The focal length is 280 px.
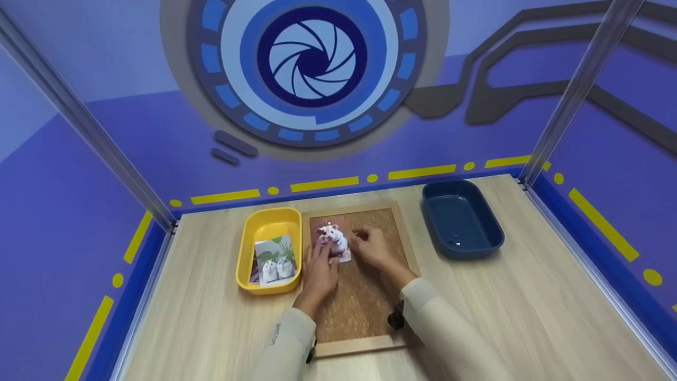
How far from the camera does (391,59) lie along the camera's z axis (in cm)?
64.0

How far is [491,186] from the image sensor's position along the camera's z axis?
90.9cm

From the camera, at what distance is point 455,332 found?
470 millimetres

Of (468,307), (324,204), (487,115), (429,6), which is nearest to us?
(429,6)

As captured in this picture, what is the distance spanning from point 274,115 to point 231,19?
0.230m

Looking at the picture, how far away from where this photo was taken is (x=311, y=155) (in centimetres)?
82.1

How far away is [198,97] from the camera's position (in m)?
0.658

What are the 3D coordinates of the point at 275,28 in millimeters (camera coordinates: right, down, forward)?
(-119, -317, 565)

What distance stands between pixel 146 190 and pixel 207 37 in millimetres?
501

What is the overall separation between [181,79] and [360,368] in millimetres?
737

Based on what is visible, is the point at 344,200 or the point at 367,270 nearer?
the point at 367,270

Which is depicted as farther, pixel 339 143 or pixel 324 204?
pixel 324 204

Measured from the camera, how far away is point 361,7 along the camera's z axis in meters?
0.556

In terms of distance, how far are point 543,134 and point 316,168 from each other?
26.74 inches

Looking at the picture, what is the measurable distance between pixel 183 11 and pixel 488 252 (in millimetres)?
888

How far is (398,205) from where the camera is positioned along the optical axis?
2.852ft

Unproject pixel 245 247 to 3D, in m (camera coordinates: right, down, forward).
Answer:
(-0.244, 0.172, 0.768)

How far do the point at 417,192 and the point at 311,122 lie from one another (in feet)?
1.355

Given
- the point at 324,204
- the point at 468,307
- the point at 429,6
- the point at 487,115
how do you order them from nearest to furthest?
1. the point at 429,6
2. the point at 468,307
3. the point at 487,115
4. the point at 324,204

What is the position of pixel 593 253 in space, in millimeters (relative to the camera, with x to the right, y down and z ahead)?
(697, 183, 755)

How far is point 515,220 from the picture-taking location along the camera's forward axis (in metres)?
0.817

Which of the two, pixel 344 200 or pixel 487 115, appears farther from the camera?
pixel 344 200

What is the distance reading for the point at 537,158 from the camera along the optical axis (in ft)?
2.887
